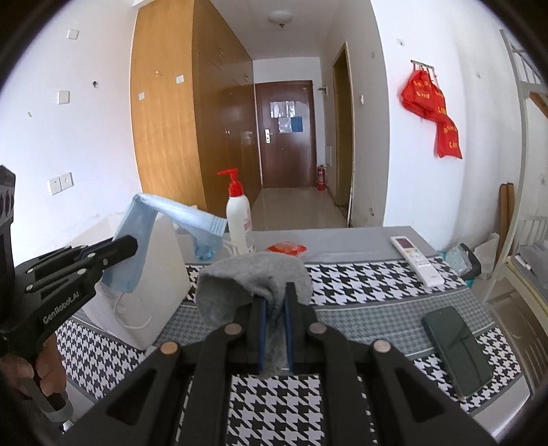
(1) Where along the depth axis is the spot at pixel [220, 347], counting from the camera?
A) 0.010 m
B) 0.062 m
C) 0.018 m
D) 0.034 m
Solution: B)
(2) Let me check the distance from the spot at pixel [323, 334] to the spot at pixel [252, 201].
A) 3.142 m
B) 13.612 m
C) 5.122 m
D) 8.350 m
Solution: A)
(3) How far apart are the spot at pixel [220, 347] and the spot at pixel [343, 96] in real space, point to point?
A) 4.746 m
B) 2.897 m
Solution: B)
